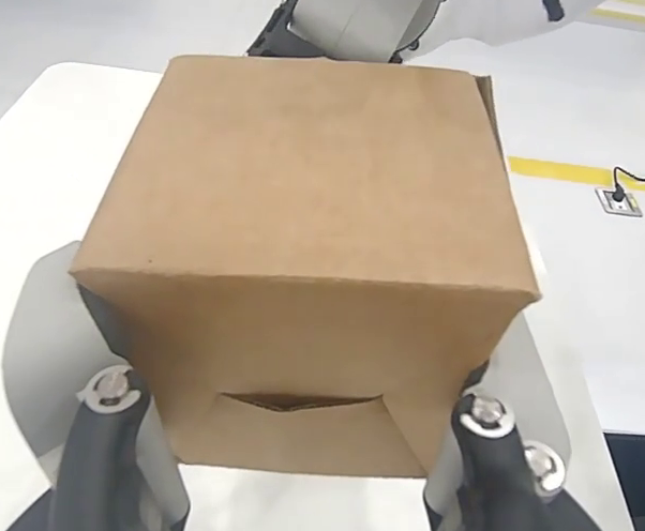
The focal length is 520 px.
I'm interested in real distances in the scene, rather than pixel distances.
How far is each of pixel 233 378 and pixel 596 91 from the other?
2461 millimetres

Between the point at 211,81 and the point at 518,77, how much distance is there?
234.2 centimetres

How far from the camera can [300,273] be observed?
83 mm

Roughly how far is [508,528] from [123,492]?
55 mm

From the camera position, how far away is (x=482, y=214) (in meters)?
0.094

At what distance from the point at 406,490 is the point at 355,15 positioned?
11.35 inches

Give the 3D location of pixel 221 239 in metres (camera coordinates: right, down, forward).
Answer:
(-0.017, -0.004, 0.087)

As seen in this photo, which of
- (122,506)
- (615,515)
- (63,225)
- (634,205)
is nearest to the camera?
(122,506)

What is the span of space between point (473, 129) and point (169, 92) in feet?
0.232

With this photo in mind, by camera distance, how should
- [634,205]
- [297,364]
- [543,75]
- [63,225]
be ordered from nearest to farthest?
[297,364], [63,225], [634,205], [543,75]

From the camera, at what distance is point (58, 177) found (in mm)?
501

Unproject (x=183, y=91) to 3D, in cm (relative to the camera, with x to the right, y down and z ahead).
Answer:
(-3.3, -4.2, 12.3)

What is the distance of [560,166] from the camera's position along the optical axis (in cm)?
174.4

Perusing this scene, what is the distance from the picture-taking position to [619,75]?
2276 millimetres

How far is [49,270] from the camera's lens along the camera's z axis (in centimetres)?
9.4

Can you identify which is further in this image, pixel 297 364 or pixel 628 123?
pixel 628 123

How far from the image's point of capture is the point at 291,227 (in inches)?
3.51

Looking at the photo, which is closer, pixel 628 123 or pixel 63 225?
pixel 63 225

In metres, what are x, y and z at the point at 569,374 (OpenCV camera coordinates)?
(0.205, 0.090, 0.427)

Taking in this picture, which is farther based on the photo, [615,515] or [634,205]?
[634,205]

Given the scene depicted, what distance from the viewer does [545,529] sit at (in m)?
0.070

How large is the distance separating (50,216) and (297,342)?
447mm

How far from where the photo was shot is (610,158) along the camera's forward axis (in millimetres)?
1803
